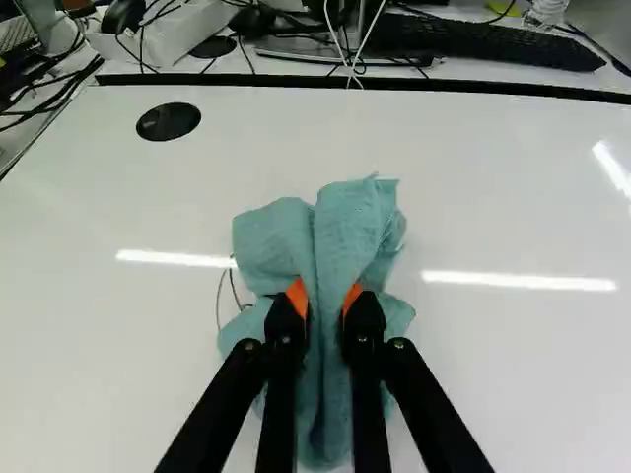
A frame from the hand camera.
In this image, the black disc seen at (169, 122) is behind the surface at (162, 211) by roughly 8 cm.
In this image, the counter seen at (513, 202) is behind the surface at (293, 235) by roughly 9 cm.
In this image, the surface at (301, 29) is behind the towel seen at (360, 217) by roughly 22 cm.
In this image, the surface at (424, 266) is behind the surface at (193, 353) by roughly 4 cm.
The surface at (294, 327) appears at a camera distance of 12 cm.
